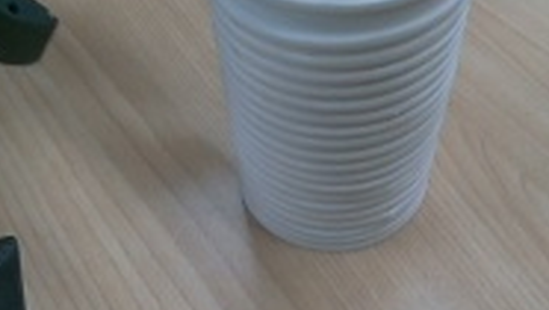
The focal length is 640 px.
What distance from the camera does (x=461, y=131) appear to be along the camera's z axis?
0.869ft

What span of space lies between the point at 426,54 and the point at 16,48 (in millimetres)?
109

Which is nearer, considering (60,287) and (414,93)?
(414,93)

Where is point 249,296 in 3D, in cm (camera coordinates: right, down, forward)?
(-0.9, 5.0, 22.2)

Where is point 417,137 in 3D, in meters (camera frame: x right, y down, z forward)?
(0.043, -0.005, 0.196)

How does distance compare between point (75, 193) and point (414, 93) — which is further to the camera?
point (75, 193)

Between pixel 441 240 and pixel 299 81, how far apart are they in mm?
98

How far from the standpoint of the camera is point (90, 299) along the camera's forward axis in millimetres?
225

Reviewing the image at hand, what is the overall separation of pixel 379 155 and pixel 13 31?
0.351 feet

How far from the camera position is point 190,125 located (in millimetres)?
275

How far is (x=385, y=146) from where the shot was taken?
0.620ft

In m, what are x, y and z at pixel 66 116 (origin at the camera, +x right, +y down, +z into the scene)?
(-0.091, -0.016, 0.282)

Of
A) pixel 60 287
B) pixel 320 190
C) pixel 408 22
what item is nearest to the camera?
pixel 408 22

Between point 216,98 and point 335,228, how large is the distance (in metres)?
0.093

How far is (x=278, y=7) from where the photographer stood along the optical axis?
15.5cm

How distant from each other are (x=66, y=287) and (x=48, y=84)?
10.9 cm

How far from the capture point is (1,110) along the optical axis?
0.287 metres

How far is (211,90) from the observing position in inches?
11.31

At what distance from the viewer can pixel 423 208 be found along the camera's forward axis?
0.242m

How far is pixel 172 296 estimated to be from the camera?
22.4cm

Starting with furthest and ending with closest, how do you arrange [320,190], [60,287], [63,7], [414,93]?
[63,7]
[60,287]
[320,190]
[414,93]

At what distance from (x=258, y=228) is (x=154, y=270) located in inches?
1.62

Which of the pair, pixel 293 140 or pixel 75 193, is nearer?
pixel 293 140
